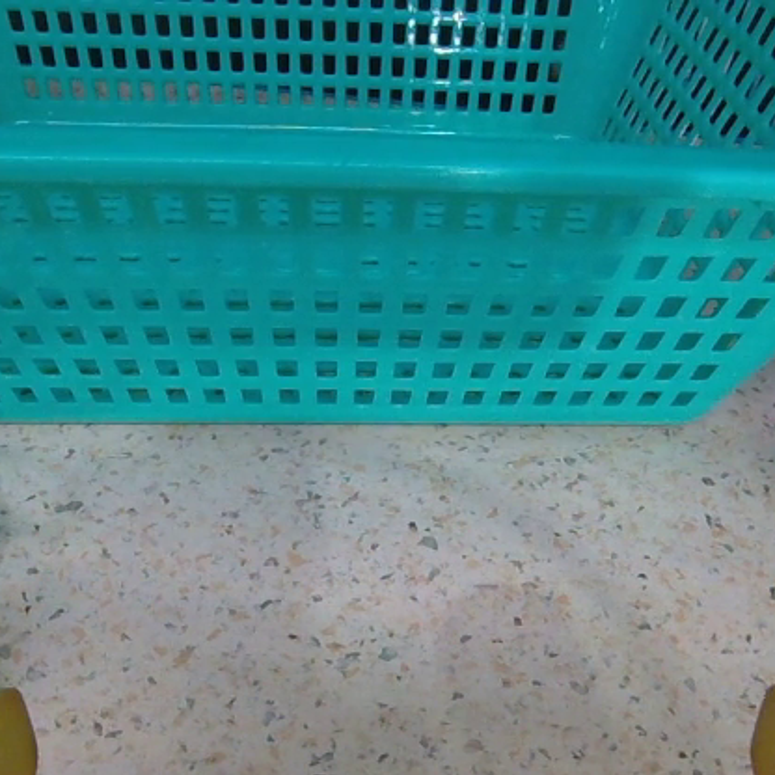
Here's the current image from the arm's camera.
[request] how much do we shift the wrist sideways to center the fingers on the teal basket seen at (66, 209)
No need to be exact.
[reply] 7 centimetres left
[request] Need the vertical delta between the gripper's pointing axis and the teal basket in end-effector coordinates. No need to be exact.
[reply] 5 centimetres up
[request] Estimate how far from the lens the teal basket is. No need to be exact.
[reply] Around 15 centimetres
